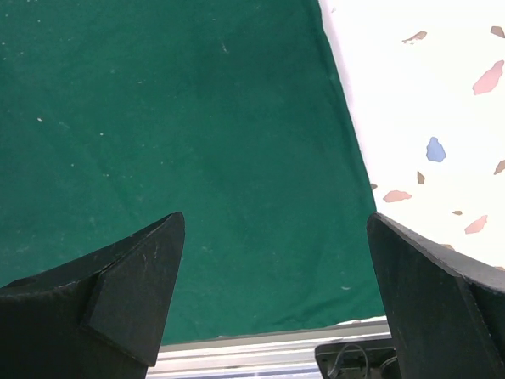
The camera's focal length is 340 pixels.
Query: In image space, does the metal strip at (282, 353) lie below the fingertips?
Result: yes
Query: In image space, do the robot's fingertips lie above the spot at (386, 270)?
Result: yes
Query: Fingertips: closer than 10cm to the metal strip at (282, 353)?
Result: no
